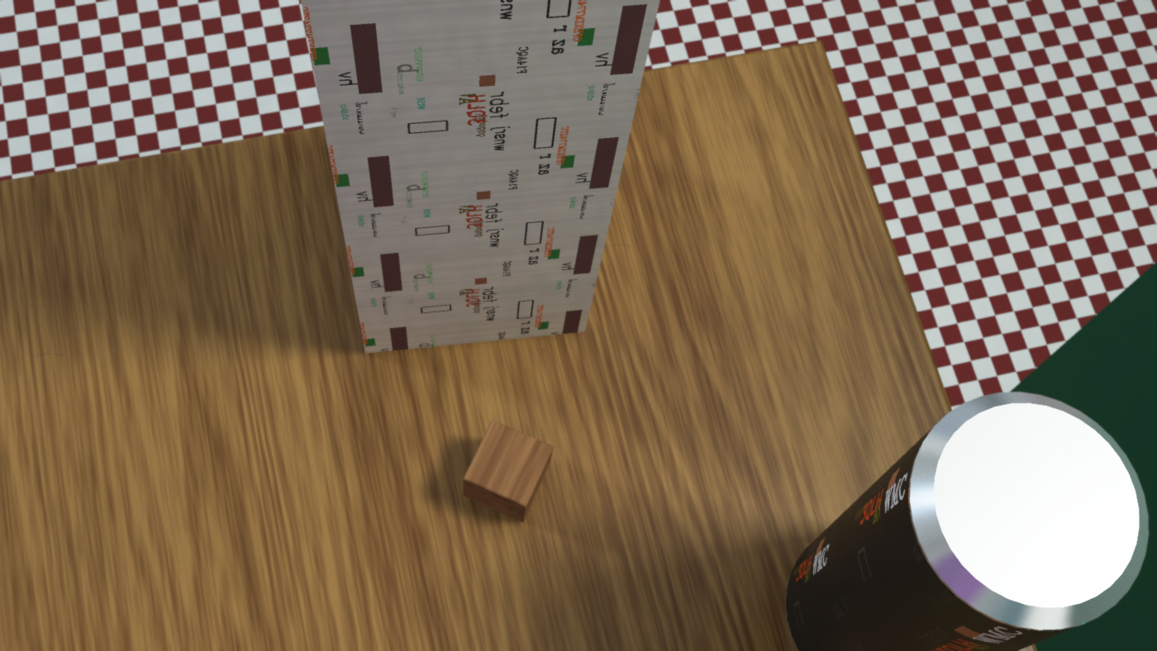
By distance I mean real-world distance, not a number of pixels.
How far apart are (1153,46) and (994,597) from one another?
1476 mm

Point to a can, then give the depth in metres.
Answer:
(978, 537), 0.297 metres

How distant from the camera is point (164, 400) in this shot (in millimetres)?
432

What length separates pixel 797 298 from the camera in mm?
461

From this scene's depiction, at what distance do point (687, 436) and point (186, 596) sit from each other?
0.521 feet

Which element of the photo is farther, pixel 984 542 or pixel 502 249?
pixel 502 249

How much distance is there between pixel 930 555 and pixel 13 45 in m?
1.411

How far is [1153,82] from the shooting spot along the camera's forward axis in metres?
1.583

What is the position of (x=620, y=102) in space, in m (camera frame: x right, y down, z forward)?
(0.009, -0.050, 0.316)

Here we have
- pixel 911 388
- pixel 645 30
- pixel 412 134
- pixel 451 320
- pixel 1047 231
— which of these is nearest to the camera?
pixel 645 30

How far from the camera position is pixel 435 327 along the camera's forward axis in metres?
0.429

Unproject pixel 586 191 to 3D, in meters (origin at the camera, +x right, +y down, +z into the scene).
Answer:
(0.002, -0.034, 0.356)

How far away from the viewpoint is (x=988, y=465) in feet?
0.993

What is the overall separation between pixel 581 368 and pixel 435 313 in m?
0.055

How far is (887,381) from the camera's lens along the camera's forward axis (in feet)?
1.486

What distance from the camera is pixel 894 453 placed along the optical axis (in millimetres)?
444

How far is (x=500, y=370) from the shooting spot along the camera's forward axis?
0.444 m
